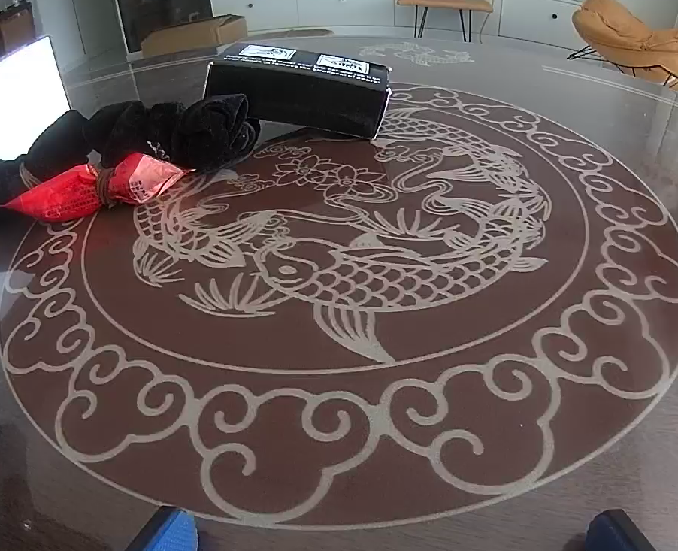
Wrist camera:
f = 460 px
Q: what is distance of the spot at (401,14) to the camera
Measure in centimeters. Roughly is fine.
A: The spot at (401,14) sits about 243 centimeters away.
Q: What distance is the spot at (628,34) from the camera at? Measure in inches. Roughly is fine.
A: Maybe 60 inches.
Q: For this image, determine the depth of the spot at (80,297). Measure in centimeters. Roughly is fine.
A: Depth: 19 centimeters.
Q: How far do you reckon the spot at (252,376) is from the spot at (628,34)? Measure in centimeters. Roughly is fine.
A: I get 215 centimeters.
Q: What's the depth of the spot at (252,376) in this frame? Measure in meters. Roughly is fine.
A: 0.15 meters, roughly.
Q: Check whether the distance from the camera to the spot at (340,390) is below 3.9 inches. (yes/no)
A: no
